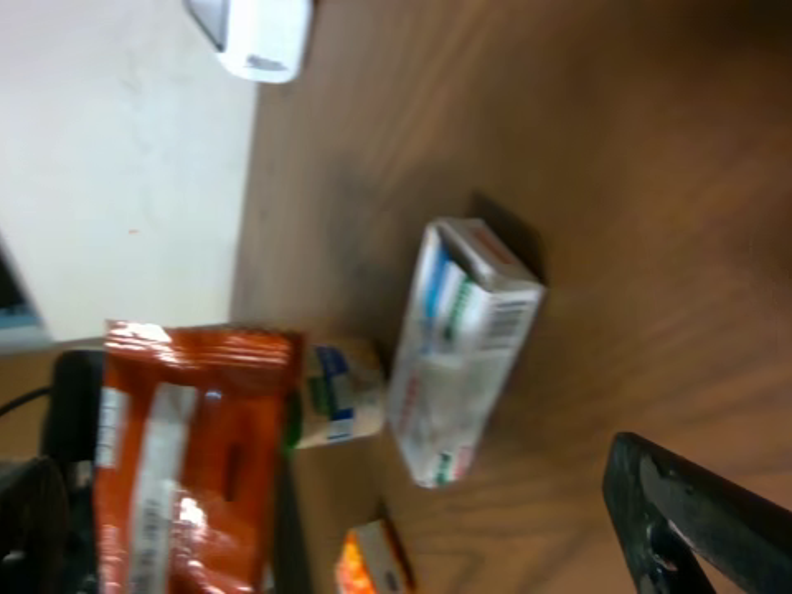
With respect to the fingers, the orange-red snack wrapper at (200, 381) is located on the left.
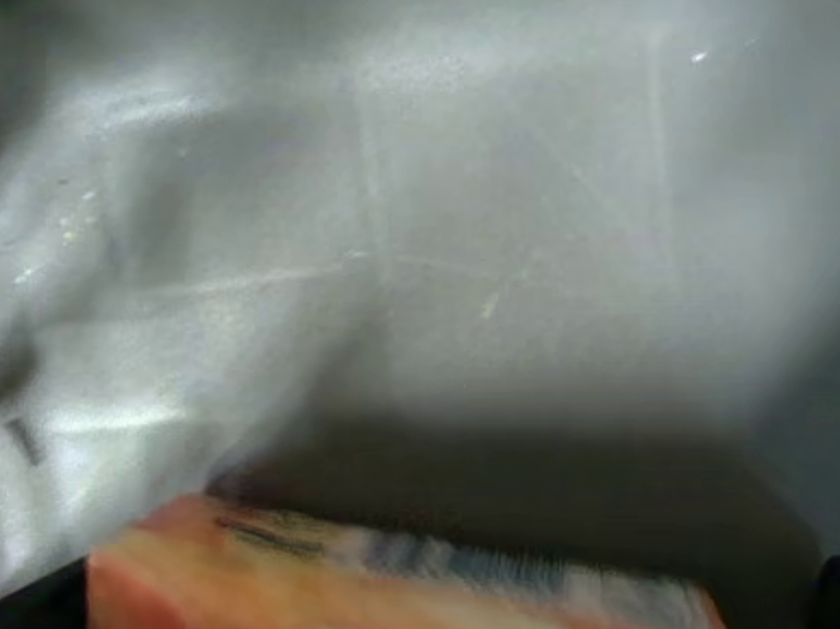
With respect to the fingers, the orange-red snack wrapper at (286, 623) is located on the left.
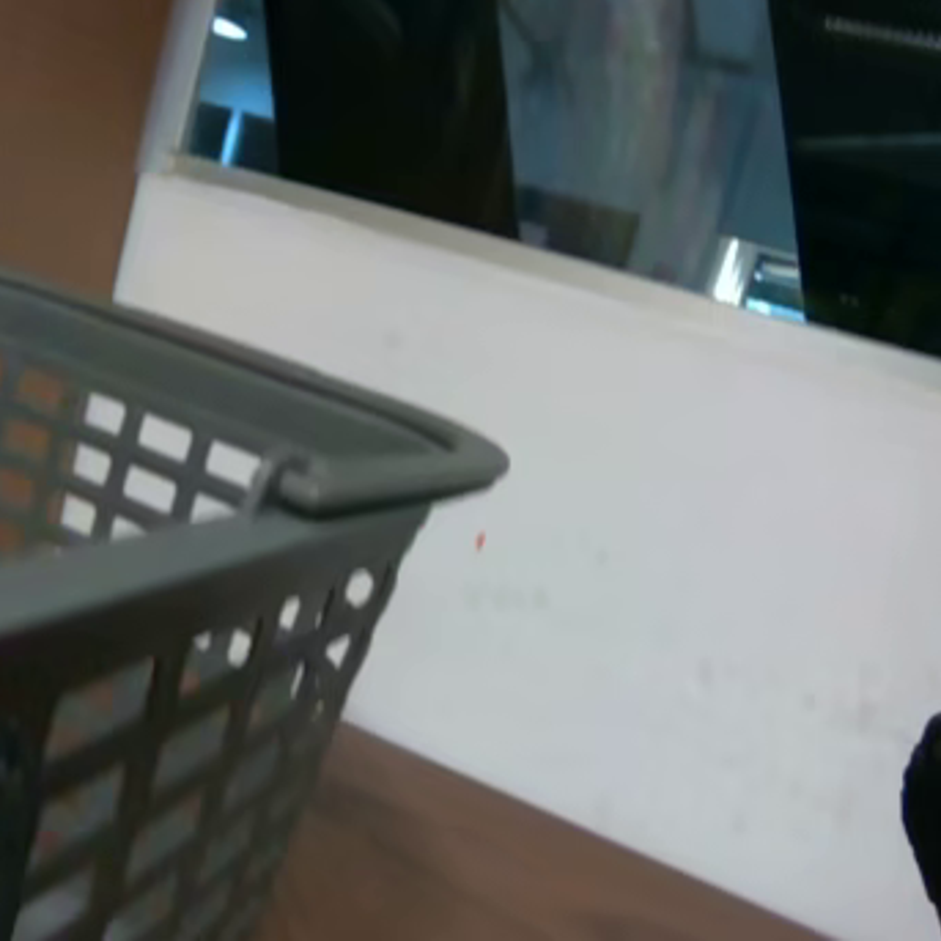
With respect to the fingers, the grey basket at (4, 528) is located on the left.
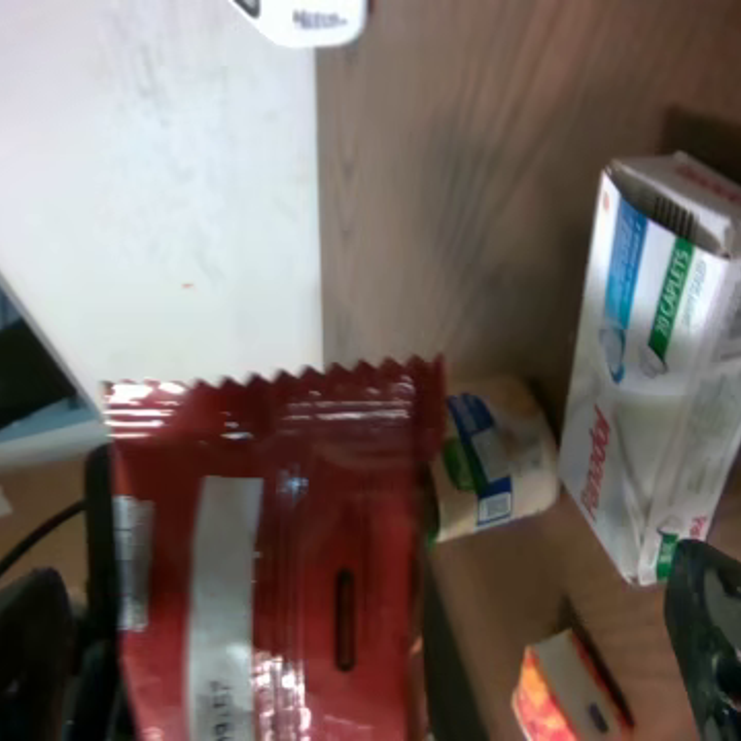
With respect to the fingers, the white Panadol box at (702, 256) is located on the right.
